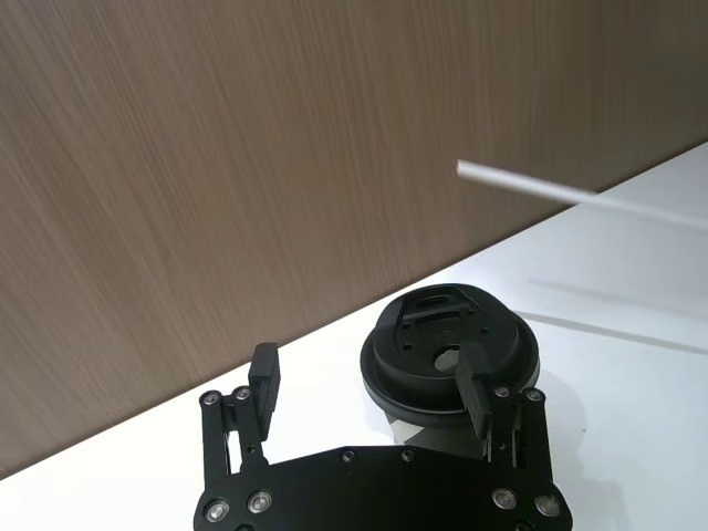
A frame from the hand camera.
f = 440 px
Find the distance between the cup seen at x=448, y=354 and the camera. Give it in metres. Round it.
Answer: 0.21
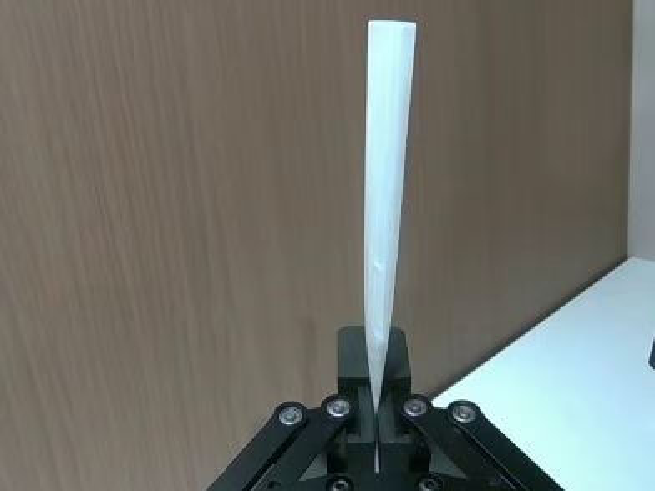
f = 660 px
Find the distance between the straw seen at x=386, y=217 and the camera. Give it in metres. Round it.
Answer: 0.15
